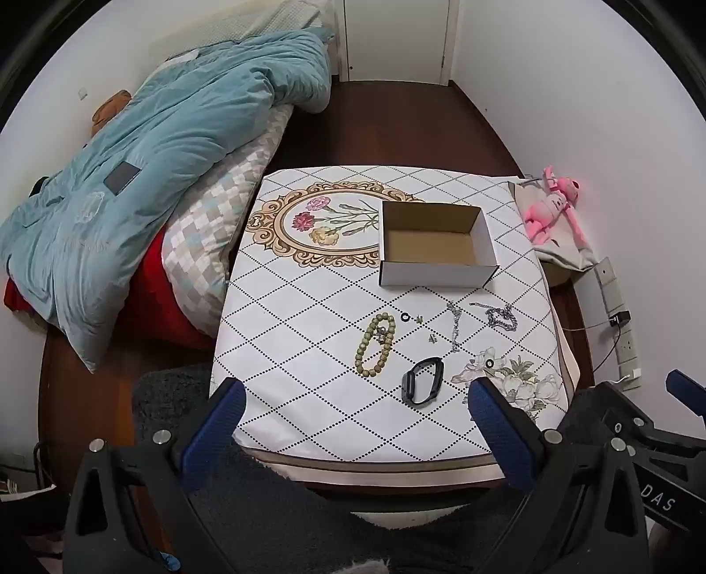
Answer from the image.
depth of pixel (305, 360)
I need it in cm. Number only. -> 38.0
So how far away from us is pixel (529, 211) in this picture? I need it in cm. Number only. -> 81.2
what is distance of pixel (184, 242) to the camera
I need it in cm. Number only. -> 43.5
Along the viewing direction, how far away is pixel (496, 492)? I need it in cm. Number only. -> 26.6
What's the z-distance of pixel (212, 320) from the camera? I need it in cm. Number only. -> 50.0
Does pixel (394, 408) lie beyond 50 centimetres of the camera? -> nope
Compute the depth of pixel (344, 334) in camera coordinates. I need it in cm. Number only. -> 39.6
